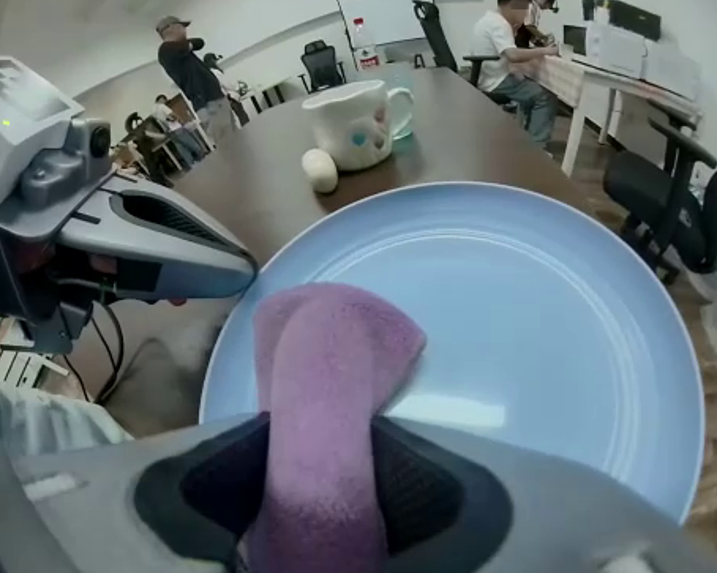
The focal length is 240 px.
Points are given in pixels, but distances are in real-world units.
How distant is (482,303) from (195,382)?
0.678 ft

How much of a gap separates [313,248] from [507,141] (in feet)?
0.963

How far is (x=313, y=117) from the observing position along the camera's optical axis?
234 millimetres

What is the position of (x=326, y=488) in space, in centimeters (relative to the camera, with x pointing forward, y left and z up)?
(6.2, 0.8, -6.5)

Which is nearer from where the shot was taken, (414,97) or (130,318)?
(130,318)

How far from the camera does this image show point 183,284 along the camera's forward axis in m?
0.104

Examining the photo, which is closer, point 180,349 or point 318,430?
point 318,430

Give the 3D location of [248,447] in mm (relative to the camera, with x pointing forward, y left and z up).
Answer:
(62, 34, -52)

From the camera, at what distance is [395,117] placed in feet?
0.911

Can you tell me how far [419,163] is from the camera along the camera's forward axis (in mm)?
264

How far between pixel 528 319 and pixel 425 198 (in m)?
0.105

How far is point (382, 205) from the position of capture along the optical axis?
174 mm

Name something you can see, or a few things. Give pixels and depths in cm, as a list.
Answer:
- purple cloth (330, 360): 8.9 cm
- blue plate (533, 295): 13.2 cm

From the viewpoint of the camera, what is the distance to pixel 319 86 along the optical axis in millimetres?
3034

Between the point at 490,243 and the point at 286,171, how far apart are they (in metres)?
0.306

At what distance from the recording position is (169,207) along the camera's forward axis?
0.382ft

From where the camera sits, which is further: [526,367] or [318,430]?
[526,367]

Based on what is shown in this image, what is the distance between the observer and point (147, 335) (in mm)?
190
